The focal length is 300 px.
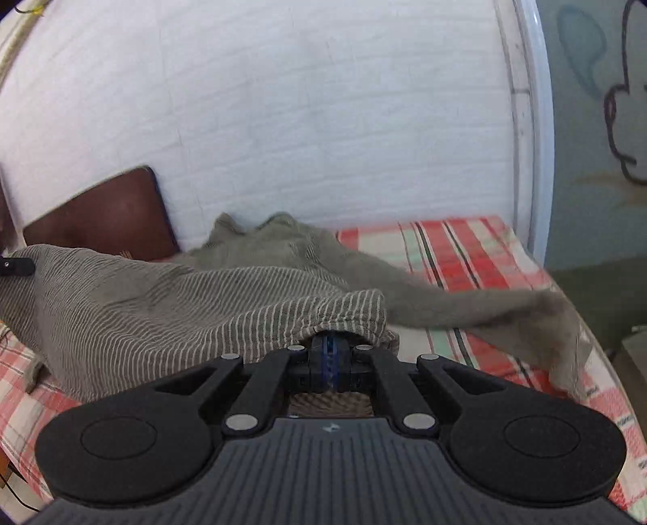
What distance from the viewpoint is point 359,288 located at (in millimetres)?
389

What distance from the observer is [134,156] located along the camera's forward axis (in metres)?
0.578

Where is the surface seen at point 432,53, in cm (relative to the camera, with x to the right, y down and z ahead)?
(18.6, -39.2, 43.4)

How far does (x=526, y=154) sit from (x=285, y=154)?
48.8cm

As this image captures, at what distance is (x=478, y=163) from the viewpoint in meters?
0.527

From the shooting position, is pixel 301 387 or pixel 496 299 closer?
pixel 301 387

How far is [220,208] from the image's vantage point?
0.631 metres

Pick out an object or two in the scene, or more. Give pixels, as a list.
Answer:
- cartoon drawing [629,124]
- sweater [162,299]

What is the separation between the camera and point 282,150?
0.559 m

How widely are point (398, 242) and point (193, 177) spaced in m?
0.458

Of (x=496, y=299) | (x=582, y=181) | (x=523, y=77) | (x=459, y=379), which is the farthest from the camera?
(x=582, y=181)

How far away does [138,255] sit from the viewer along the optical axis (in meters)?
0.696

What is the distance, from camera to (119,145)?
0.564 meters

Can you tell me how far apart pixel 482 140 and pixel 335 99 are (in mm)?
296

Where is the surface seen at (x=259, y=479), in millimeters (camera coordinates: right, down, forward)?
(-12, 36, 41)

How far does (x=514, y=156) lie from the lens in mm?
503

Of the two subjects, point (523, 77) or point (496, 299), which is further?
point (523, 77)
